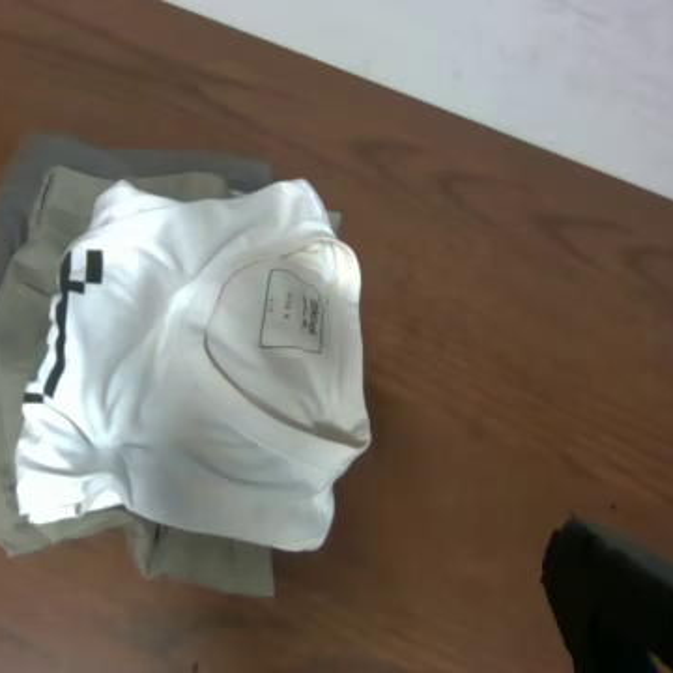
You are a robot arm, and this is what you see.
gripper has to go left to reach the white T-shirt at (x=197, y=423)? yep
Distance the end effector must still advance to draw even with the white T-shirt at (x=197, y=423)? Around 230 mm to go.
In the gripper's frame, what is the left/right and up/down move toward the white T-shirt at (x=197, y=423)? Move 38 mm left and 132 mm down.
